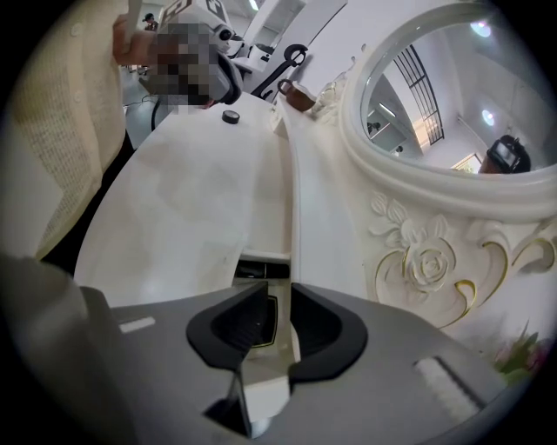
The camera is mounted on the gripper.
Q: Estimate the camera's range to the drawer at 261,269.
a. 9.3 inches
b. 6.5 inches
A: b
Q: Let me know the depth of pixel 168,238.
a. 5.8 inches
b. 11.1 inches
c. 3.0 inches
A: a
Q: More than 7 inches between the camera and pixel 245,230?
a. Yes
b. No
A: a
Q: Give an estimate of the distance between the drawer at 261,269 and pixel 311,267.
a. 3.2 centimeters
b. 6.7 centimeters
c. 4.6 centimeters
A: b
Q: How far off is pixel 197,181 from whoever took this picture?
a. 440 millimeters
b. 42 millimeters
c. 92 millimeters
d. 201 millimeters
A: d
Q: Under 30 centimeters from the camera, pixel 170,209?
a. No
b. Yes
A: b
